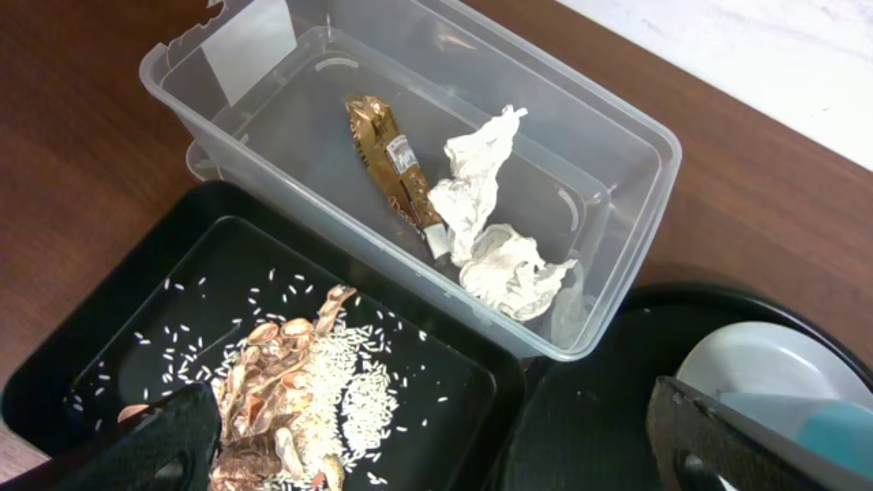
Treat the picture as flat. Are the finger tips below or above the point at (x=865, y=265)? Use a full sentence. The finger tips appear below the point at (x=865, y=265) in the picture.
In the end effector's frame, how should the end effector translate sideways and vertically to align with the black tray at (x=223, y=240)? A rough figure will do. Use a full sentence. To center the black tray at (x=223, y=240) on the tool axis, the gripper moves 6 inches to the left and 3 inches down.
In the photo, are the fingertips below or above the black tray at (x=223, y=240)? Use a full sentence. The fingertips appear below the black tray at (x=223, y=240) in the photo.
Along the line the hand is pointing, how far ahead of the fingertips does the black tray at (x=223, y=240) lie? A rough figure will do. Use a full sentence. Moving straight along its axis, the tool tip reaches the level of the black tray at (x=223, y=240) after 9 inches.
